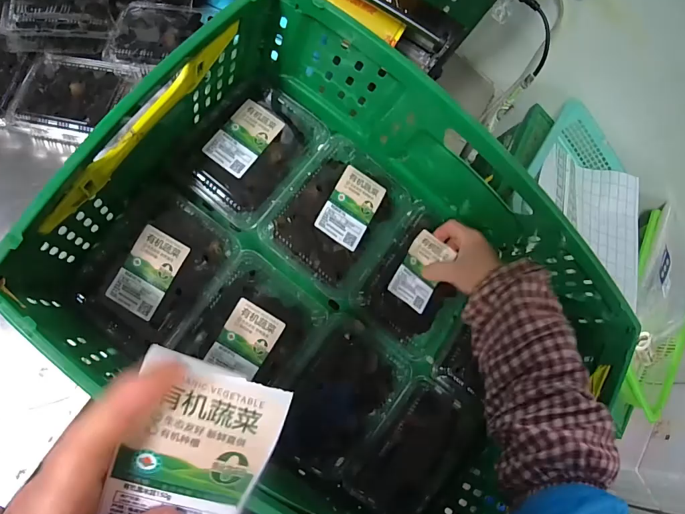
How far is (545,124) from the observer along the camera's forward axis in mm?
757

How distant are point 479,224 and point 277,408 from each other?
0.433m

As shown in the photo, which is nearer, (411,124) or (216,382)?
(216,382)

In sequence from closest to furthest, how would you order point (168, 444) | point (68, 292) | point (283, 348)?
point (168, 444) < point (68, 292) < point (283, 348)

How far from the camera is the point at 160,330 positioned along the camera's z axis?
39.8 centimetres

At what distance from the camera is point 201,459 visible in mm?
137

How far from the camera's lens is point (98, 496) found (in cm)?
11.9

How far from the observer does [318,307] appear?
0.475 m

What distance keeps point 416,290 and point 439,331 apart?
0.101 meters

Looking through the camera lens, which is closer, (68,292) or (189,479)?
(189,479)

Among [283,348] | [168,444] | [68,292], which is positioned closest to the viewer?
[168,444]

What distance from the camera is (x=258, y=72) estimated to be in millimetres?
494

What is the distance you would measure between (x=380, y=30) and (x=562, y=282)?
45.4 cm

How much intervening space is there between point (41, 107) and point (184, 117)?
0.687ft

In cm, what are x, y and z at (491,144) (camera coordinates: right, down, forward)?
(15.1, -10.9, 37.8)

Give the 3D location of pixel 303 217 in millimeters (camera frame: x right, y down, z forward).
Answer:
(-46, -47, 485)

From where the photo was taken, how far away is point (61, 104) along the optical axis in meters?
0.422

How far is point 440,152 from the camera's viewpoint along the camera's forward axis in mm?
451

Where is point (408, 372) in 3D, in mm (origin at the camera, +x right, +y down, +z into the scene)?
(87, 143, 500)

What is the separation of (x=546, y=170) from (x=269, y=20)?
20.42 inches

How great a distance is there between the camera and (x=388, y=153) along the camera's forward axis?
1.682 feet

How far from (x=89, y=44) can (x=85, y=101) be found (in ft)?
0.327
